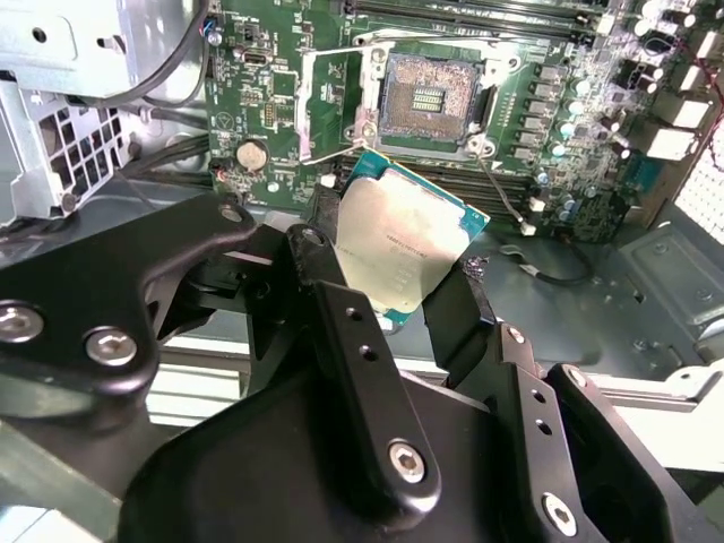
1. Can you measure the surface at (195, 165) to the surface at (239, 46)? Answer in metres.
approx 0.103 m
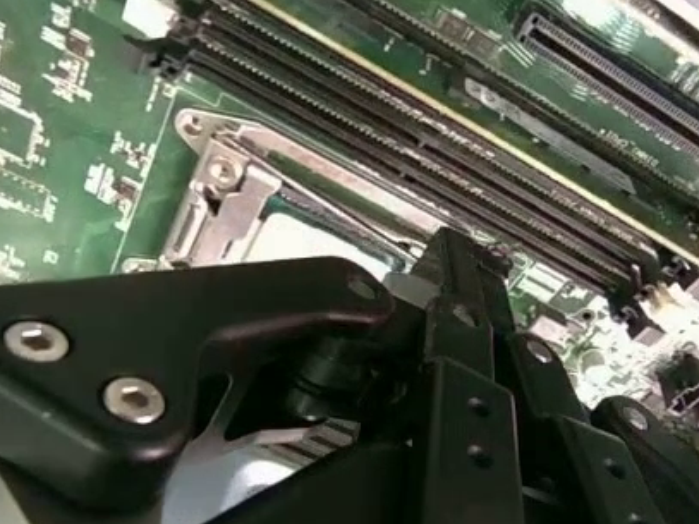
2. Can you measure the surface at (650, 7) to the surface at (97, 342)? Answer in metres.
approx 0.081 m
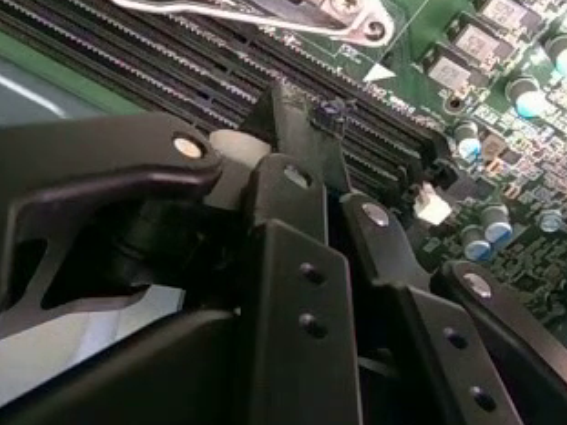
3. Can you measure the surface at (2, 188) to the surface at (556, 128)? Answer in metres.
approx 0.169 m
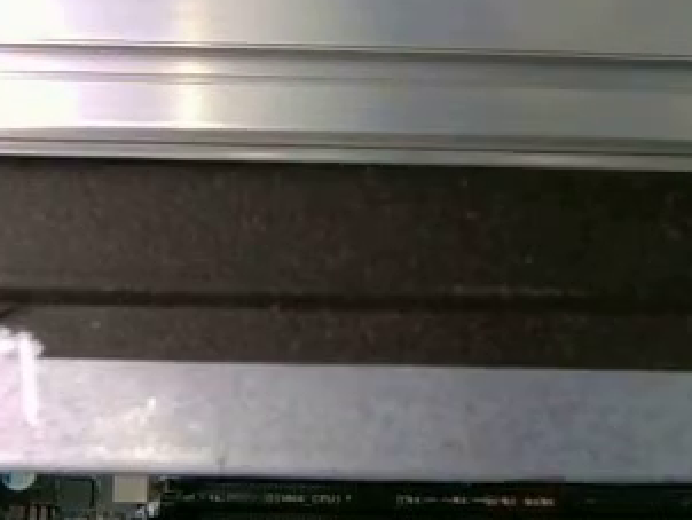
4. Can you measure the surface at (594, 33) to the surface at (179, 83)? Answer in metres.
approx 0.111 m
